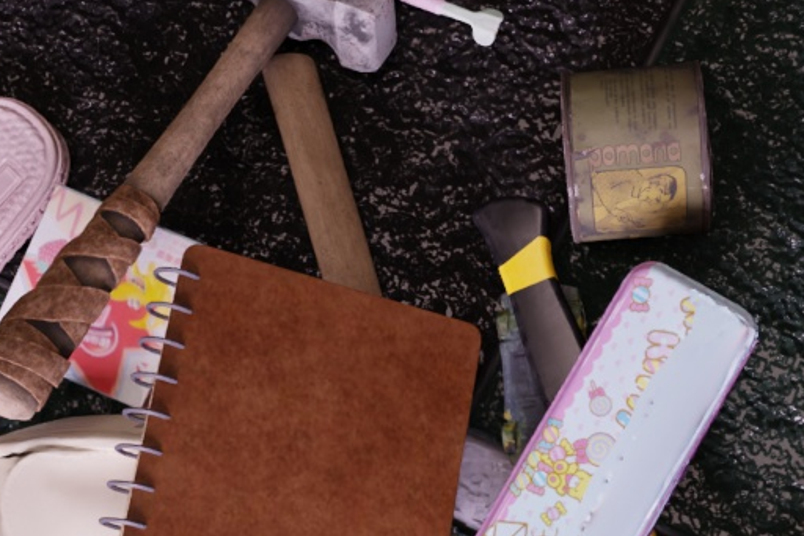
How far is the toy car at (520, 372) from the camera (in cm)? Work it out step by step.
Opposite edges: (506, 296), (514, 459)
True size ≈ 9.0 cm
Size in the image = √((514 − 506)² + (459 − 296)²) = 163 px
Focal length ≈ 1440 px
Distance = focal length × true size / size in the image = 1440 × 9.0 / 163 = 79.5 cm
